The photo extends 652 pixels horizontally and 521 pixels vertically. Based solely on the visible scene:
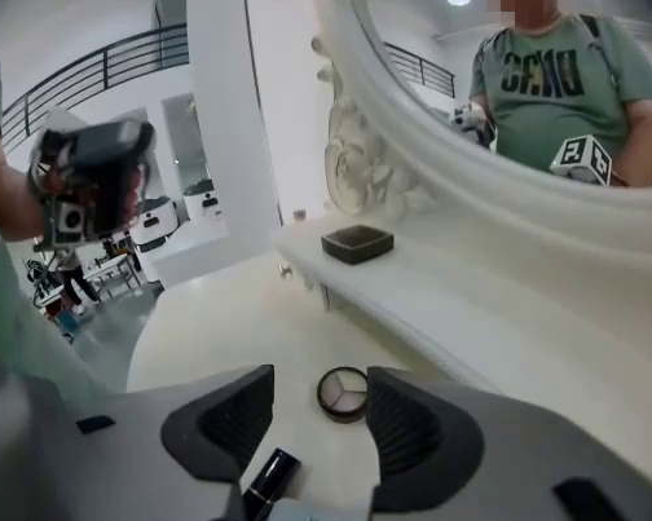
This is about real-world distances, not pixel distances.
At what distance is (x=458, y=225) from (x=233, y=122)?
849 millimetres

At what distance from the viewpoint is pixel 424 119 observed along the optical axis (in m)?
0.164

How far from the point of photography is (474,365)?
0.084 m

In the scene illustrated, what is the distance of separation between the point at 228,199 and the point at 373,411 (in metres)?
0.849

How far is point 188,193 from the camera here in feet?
5.663

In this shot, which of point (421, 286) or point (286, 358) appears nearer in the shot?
point (421, 286)

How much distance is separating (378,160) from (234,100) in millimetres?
754

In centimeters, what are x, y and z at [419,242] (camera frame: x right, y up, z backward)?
(11.6, 2.3, -23.1)

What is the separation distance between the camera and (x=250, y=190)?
2.511ft

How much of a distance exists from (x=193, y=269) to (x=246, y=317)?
0.661m

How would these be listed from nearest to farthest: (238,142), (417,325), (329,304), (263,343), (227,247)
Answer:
(417,325) < (263,343) < (329,304) < (238,142) < (227,247)

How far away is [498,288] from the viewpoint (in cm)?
13.7

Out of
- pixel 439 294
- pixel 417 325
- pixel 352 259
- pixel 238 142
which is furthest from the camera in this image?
pixel 238 142

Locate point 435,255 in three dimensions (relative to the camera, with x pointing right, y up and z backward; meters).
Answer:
(0.120, 0.007, -0.201)

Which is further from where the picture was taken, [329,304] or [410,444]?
[329,304]

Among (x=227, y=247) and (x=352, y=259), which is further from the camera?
(x=227, y=247)

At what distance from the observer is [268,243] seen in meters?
0.882

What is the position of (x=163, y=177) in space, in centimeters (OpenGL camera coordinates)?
(-211.0, 113.0, -201.0)

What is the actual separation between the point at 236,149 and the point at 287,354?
0.796m

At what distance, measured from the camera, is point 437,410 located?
4.7 centimetres

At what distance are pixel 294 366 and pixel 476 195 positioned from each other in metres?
0.244

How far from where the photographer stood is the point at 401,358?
7.53 inches

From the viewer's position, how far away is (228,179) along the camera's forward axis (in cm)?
71.0
